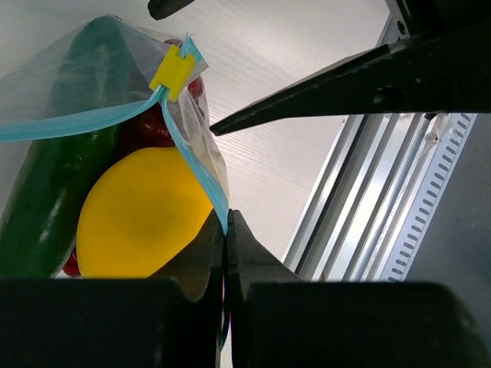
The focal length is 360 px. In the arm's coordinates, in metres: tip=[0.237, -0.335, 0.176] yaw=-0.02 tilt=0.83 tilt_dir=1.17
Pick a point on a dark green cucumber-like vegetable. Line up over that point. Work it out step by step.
Dark green cucumber-like vegetable: pixel (61, 169)
Going straight down, the gripper lands at: (158, 174)
Gap right in the picture ≈ -0.066 m
Gap up in the picture ≈ 0.016 m
Picture right, in the arm's axes = (cos(yaw), sin(yaw)) = (cos(-0.02), sin(-0.02)) = (1.000, -0.020)
Picture up, in the arm's axes = (-sin(yaw), cos(yaw)) = (0.020, 1.000)
Move = gap right × picture right + gap up × picture up = -0.066 × (1.000, -0.020) + 0.016 × (0.020, 1.000) = (-0.066, 0.017) m
Target = tip + move = (0.237, -0.335) + (-0.066, 0.017) = (0.171, -0.318) m
Distance to move = √((-0.066)² + 0.017²) = 0.068 m
Lined up before moving (within 0.02 m)? 0.068 ≥ 0.02, so no
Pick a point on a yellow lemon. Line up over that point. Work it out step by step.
Yellow lemon: pixel (146, 208)
Going straight down, the gripper lands at: (158, 174)
Gap right in the picture ≈ -0.029 m
Gap up in the picture ≈ 0.000 m
Picture right, in the arm's axes = (cos(yaw), sin(yaw)) = (cos(-0.02), sin(-0.02)) = (1.000, -0.020)
Picture up, in the arm's axes = (-sin(yaw), cos(yaw)) = (0.020, 1.000)
Move = gap right × picture right + gap up × picture up = -0.029 × (1.000, -0.020) + 0.000 × (0.020, 1.000) = (-0.029, 0.001) m
Target = tip + move = (0.237, -0.335) + (-0.029, 0.001) = (0.208, -0.334) m
Distance to move = √((-0.029)² + 0.001²) = 0.029 m
Lined up before moving (within 0.02 m)? 0.029 ≥ 0.02, so no
